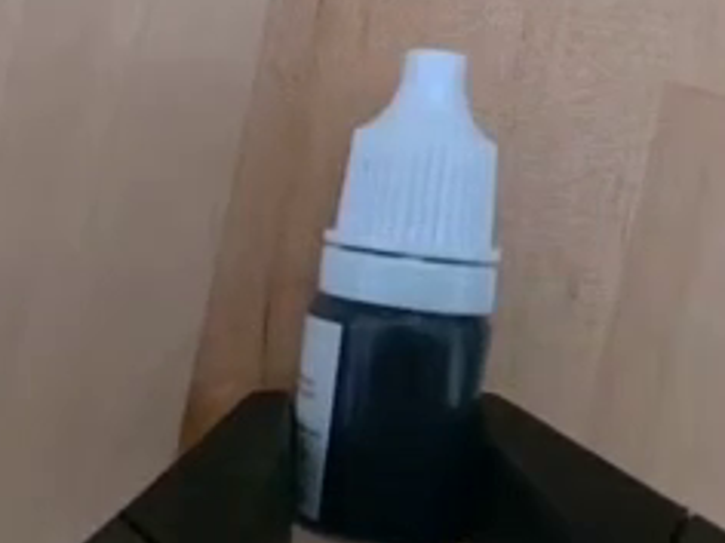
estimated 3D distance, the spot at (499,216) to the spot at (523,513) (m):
0.036
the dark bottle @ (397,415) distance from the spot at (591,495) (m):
0.019
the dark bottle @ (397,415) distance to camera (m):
0.091
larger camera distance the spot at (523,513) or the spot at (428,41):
spot at (428,41)
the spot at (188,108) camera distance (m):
0.098
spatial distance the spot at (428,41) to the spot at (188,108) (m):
0.026
